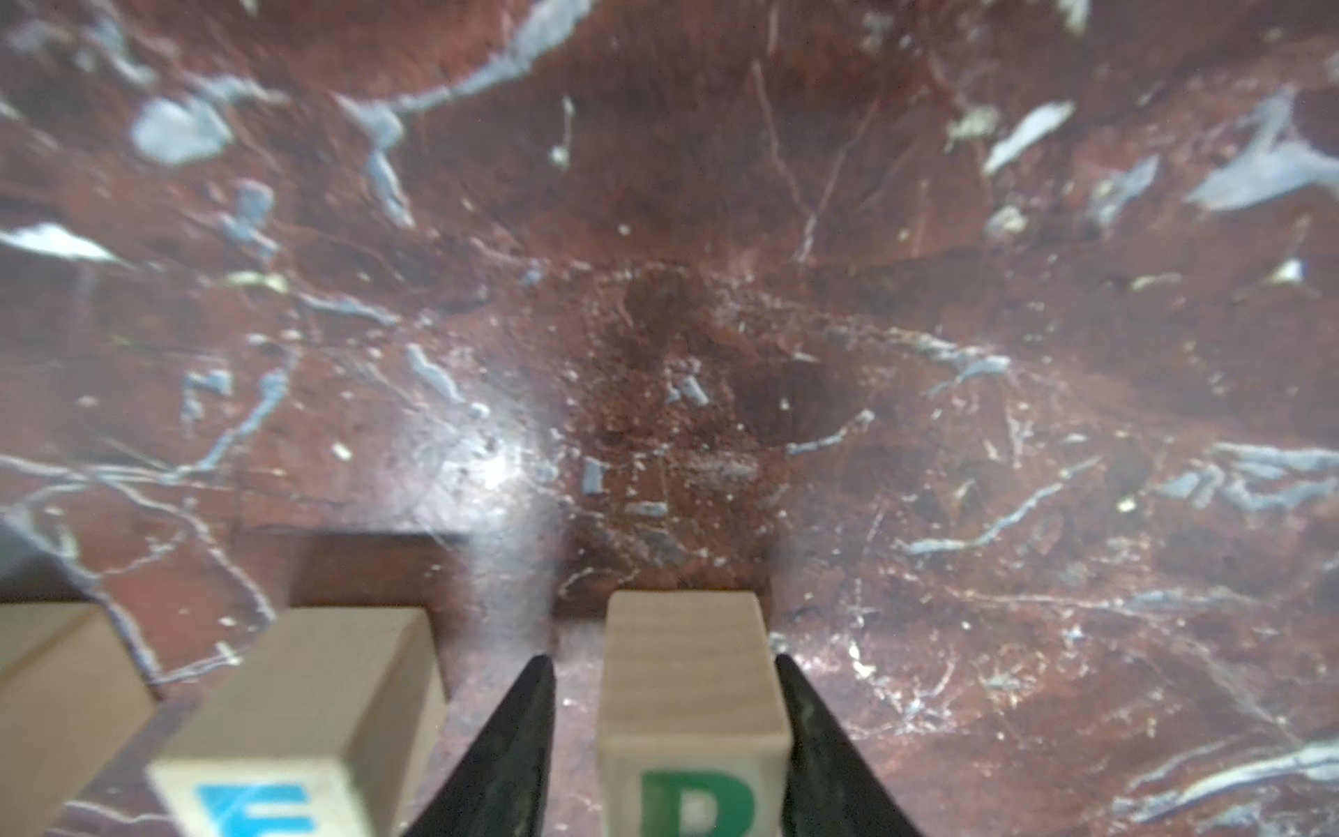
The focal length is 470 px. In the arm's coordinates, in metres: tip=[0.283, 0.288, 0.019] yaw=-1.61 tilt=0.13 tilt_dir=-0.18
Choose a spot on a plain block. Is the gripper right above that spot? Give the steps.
Plain block: pixel (694, 727)
Where the gripper would land: (661, 679)
Error right in the image: about 0.005 m
Error up in the image: about 0.012 m (as if seen from straight overhead; perspective puts the point's pixel below the landing spot)
Image right, in the arm's axes = (cos(yaw), sin(yaw)) = (cos(-1.61), sin(-1.61)) = (-0.039, -0.999)
Image up, in the arm's axes = (-sin(yaw), cos(yaw)) = (0.999, -0.039)
Move = error right * image right + error up * image up = 0.005 * (-0.039, -0.999) + 0.012 * (0.999, -0.039) = (0.012, -0.005) m
Target = tip + move = (0.283, 0.288) + (0.012, -0.005) = (0.295, 0.283) m
Length of the move = sqrt(0.012^2 + (-0.005)^2) = 0.013 m
Lined up (within 0.02 m)? 0.013 < 0.02, so yes
